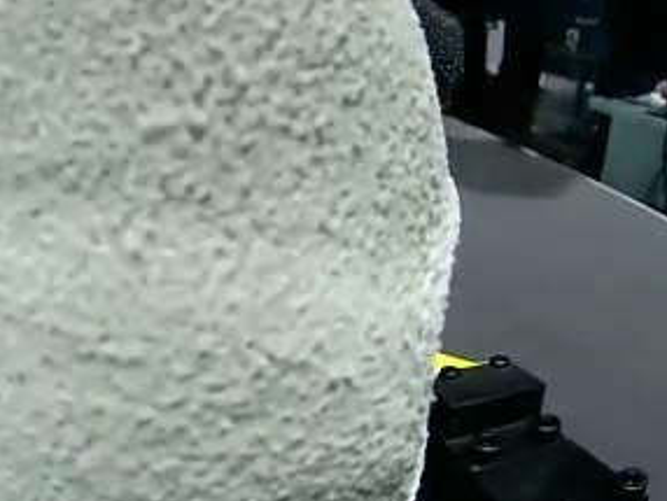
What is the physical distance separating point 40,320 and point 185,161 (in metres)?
0.025

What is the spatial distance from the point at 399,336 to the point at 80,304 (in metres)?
0.040

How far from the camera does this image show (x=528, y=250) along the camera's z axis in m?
0.259

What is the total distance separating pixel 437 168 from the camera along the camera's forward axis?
66 mm

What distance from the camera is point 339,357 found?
0.060 m

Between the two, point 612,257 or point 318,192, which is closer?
point 318,192

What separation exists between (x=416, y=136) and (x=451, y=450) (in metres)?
0.050

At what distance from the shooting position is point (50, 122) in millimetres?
46

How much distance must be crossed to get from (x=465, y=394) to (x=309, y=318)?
0.042m

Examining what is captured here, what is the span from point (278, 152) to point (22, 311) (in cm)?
3.5

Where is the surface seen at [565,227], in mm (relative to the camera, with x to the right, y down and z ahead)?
(150, -8, 291)

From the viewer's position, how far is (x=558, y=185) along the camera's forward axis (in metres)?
0.363

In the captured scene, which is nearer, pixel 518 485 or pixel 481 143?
pixel 518 485

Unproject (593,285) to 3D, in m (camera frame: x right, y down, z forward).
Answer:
(0.134, 0.023, 0.227)

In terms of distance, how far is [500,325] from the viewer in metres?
0.196

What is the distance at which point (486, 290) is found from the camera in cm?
22.1

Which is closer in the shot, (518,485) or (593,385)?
(518,485)

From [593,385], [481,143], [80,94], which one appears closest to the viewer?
[80,94]

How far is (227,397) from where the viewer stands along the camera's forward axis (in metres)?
0.055

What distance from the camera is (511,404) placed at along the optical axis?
3.31 inches

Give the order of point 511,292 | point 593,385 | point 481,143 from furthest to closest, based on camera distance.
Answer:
point 481,143, point 511,292, point 593,385

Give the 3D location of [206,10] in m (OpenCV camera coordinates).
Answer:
(-0.013, -0.026, 0.047)
